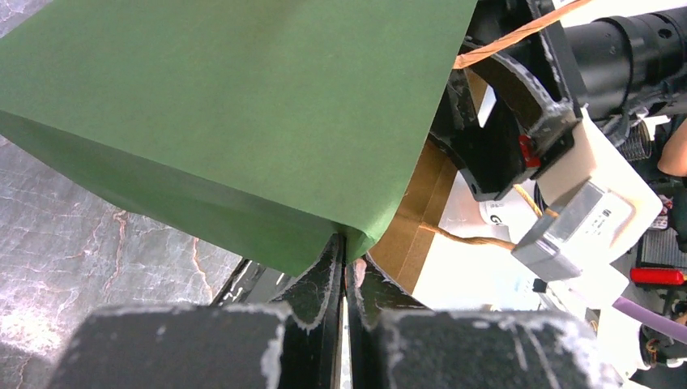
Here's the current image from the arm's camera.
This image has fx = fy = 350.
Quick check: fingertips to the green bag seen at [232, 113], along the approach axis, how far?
That'd be 3.1 centimeters.
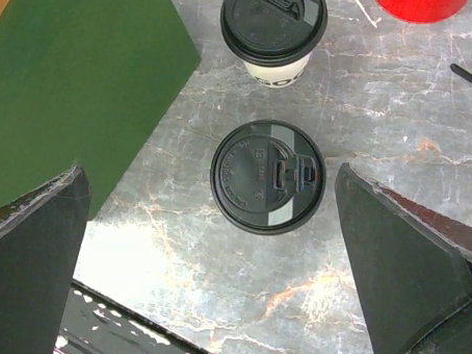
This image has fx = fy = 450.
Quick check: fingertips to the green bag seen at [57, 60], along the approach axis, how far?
That'd be 13.7 centimeters.
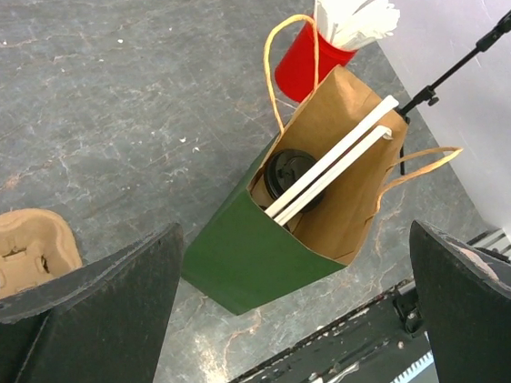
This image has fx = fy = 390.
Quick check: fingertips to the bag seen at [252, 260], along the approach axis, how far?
That'd be 10.9 centimeters.
